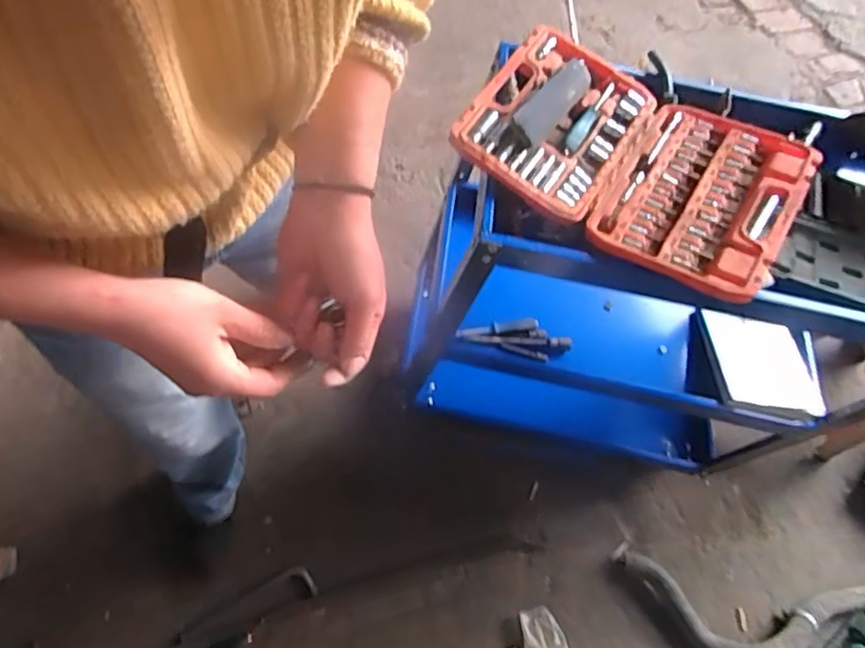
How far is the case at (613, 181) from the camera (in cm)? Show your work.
Opposite edges: (477, 95), (788, 235)
True span ≈ 42.4 cm
Span in pixels = √((788 - 477)² + (235 - 95)²) = 341 px
Focal length ≈ 620 px
Distance from the camera = focal length · true span / span in pixels = 620 · 42.4 / 341 = 77.1 cm
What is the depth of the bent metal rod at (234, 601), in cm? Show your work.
Opposite edges: (173, 636), (315, 583)
True span ≈ 28.0 cm
Span in pixels = √((315 - 173)² + (636 - 583)²) = 152 px
Distance from the camera = focal length · true span / span in pixels = 620 · 28.0 / 152 = 114.2 cm
